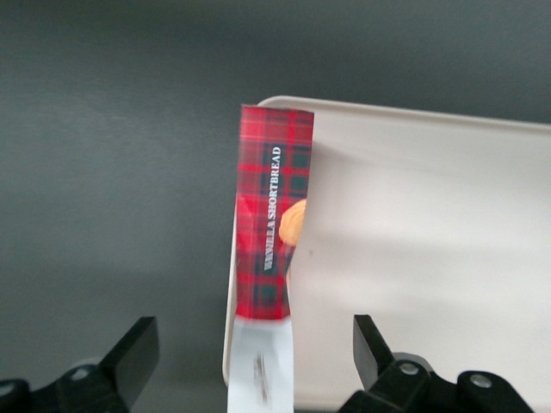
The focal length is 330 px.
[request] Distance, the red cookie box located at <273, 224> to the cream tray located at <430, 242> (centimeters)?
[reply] 17.5 cm
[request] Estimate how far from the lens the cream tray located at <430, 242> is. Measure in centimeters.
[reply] 29.7 cm
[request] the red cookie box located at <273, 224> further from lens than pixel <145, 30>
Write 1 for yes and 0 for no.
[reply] 0
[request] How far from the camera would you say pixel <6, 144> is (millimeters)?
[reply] 277 mm
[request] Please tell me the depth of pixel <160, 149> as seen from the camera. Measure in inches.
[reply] 11.2 in
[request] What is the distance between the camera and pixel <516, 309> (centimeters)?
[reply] 30.5 cm
